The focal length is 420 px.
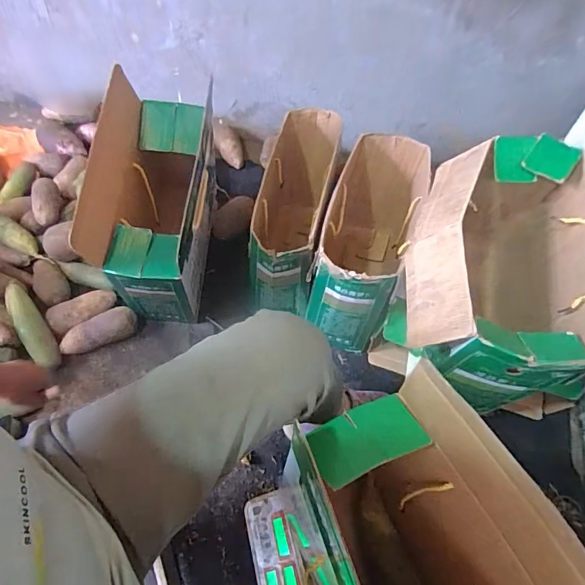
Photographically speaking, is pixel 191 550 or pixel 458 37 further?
pixel 458 37

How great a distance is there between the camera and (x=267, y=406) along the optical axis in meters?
0.391

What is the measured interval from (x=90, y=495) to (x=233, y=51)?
1.068 metres

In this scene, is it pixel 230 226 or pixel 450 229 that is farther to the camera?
pixel 230 226

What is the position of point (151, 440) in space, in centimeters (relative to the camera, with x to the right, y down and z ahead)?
(-14.2, 14.9, 39.8)

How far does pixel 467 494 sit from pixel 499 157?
504 millimetres

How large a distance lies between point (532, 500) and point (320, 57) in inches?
41.18

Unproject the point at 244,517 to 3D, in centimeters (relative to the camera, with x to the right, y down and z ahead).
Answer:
(-8.5, 39.4, 69.8)

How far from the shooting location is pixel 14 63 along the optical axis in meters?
1.178

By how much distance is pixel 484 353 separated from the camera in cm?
56.5

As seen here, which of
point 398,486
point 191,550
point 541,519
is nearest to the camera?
point 541,519

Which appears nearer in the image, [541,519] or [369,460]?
[541,519]

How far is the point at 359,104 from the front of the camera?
1165 mm

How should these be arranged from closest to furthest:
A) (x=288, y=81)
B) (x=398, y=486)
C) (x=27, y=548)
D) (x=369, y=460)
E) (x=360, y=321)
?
(x=27, y=548), (x=369, y=460), (x=398, y=486), (x=360, y=321), (x=288, y=81)

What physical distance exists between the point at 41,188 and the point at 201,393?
849 millimetres

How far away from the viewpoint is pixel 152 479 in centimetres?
40.2

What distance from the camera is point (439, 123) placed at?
1150mm

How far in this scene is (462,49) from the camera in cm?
103.6

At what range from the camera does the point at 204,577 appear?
2.110 feet

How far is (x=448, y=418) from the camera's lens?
43.2 cm

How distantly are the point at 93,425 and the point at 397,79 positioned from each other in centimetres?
106.0

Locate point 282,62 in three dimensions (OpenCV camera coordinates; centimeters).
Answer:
(-3.2, -56.6, 110.5)

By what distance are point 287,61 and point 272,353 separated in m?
0.950
